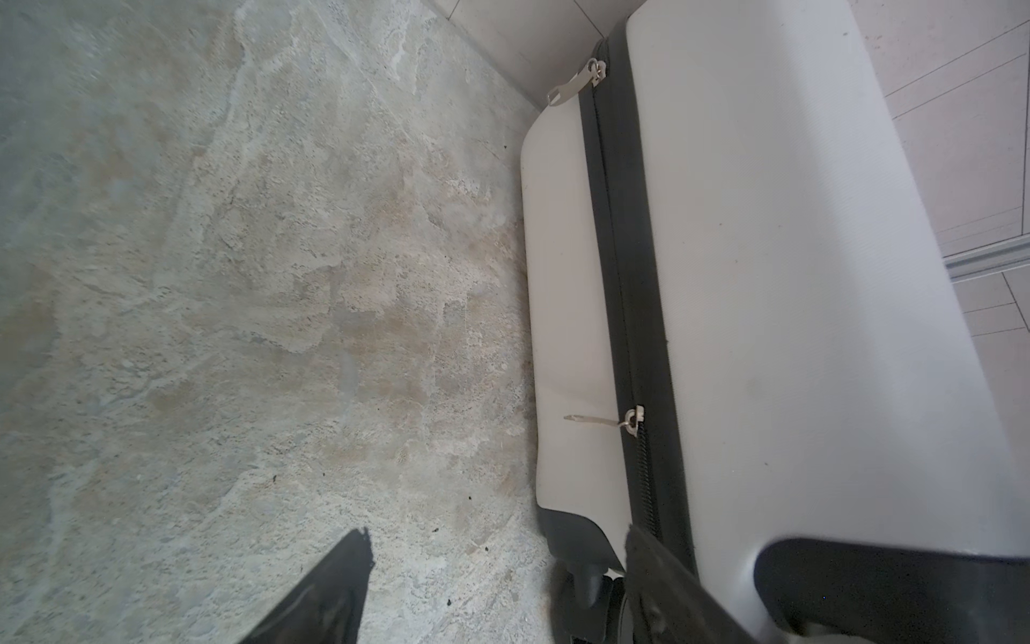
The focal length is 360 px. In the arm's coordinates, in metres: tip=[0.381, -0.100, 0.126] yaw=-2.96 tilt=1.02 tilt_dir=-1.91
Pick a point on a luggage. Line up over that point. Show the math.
Luggage: pixel (745, 318)
Spot straight below the gripper: (346, 522)
Error right in the image ≈ 0.105 m
Error up in the image ≈ 0.075 m
Image right, in the arm's axes = (cos(yaw), sin(yaw)) = (cos(-2.96), sin(-2.96)) = (-0.984, -0.181)
Image up, in the arm's axes = (-sin(yaw), cos(yaw)) = (0.181, -0.984)
Move = error right × image right + error up × image up = 0.105 × (-0.984, -0.181) + 0.075 × (0.181, -0.984) = (-0.090, -0.093) m
Goal = tip + move = (0.381, -0.100) + (-0.090, -0.093) = (0.291, -0.193) m
Length of the move = √((-0.090)² + (-0.093)²) = 0.129 m
Already lined up (within 0.02 m)? 0.129 ≥ 0.02, so no
